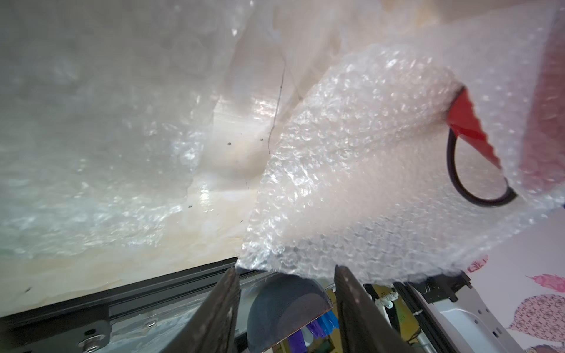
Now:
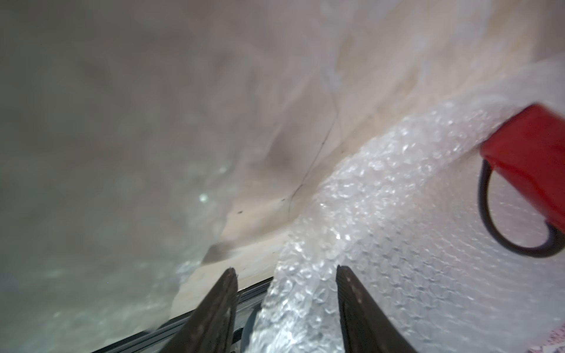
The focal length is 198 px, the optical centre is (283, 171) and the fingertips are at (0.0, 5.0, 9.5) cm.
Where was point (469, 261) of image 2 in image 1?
[436, 213]
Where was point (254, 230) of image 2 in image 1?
[243, 168]
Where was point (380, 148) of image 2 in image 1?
[325, 97]
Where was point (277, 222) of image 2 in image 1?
[262, 165]
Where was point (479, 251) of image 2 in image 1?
[448, 206]
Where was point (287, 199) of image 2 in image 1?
[265, 140]
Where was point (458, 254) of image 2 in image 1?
[428, 208]
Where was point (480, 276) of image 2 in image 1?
[444, 222]
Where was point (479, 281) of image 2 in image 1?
[443, 226]
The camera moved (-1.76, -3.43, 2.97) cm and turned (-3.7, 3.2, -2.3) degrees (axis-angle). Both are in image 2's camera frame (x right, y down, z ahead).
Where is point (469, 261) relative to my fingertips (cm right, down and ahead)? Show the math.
In image 1: (436, 213)
Lens distortion: small
With the camera's turn undone = (436, 213) rotated by (3.7, -3.2, 2.3) degrees = (416, 204)
Disparity in y = 204 − 261 = -57 px
Pixels from centre = 204 − 171 = 33 px
Depth = (focal length × move down − pixels from centre × move ahead) / disparity = (198 × (-3.43) − 33 × 2.97) / (-57) = (-679.14 − 98.01) / (-57) = -777.15 / (-57) = 13.6 cm
Right of the camera ≈ 12.8 cm
Down from the camera ≈ 5.8 cm
From the fingertips = (right, down, depth) − fingertips = (12.8, 5.8, 13.6) − (0.0, 5.0, 9.5) = (12.8, 0.8, 4.1) cm
Between the fingers? no
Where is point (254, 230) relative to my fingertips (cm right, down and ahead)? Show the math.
In image 1: (243, 168)
Lens distortion: small
With the camera's turn undone = (243, 168) rotated by (3.7, -3.2, 2.3) degrees = (232, 153)
Disparity in y = 153 − 230 = -77 px
Pixels from centre = 153 − 171 = -18 px
Depth = (focal length × move down − pixels from centre × move ahead) / disparity = (198 × (-3.43) − (-18) × 2.97) / (-77) = (-679.14 − (-53.46)) / (-77) = -625.68 / (-77) = 8.1 cm
Right of the camera ≈ -1.2 cm
Down from the camera ≈ 2.2 cm
From the fingertips = (right, down, depth) − fingertips = (-1.2, 2.2, 8.1) − (0.0, 5.0, 9.5) = (-1.2, -2.8, -1.4) cm
Between the fingers? no
